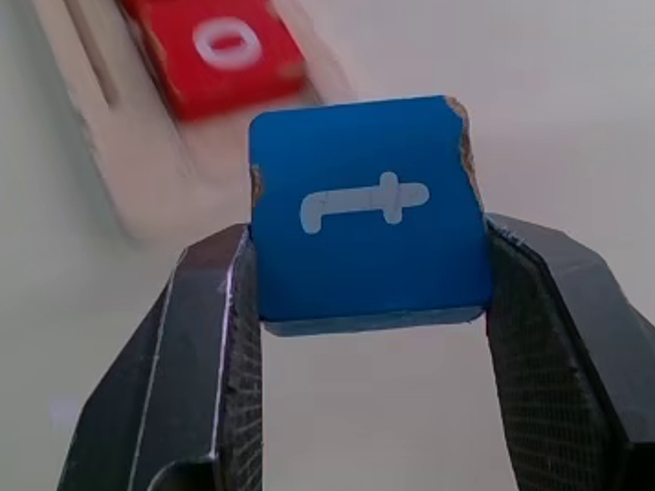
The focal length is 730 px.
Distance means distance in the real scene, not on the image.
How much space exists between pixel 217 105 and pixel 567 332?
11.0 centimetres

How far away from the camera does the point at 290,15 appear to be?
18.3 centimetres

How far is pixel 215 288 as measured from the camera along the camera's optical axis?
7.9 centimetres

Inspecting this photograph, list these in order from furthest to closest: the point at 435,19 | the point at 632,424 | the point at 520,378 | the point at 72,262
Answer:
the point at 435,19 > the point at 72,262 > the point at 520,378 > the point at 632,424

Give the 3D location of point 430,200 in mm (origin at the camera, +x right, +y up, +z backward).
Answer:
(14, 6, -98)

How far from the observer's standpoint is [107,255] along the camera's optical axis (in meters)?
0.147

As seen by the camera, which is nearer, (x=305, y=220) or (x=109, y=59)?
(x=305, y=220)

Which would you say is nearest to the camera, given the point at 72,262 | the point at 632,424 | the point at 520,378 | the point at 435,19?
the point at 632,424

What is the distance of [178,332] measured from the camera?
0.233 ft

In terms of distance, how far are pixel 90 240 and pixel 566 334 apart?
0.106m

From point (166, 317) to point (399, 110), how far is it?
49 mm

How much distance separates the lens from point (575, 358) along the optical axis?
67 mm

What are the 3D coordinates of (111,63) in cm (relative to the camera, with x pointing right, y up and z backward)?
(-5.0, 4.3, -16.5)

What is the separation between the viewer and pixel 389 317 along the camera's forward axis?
96 millimetres

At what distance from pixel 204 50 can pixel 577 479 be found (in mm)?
127

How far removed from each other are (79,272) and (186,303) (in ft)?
0.256

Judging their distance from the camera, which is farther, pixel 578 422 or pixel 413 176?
pixel 413 176

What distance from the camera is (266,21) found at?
0.170 metres

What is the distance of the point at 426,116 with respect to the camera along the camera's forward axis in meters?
0.103

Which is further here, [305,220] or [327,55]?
[327,55]

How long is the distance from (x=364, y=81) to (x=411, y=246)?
91 millimetres

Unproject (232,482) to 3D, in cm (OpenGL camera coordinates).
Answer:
(-0.8, -2.0, -6.3)

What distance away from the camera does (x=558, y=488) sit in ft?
0.231
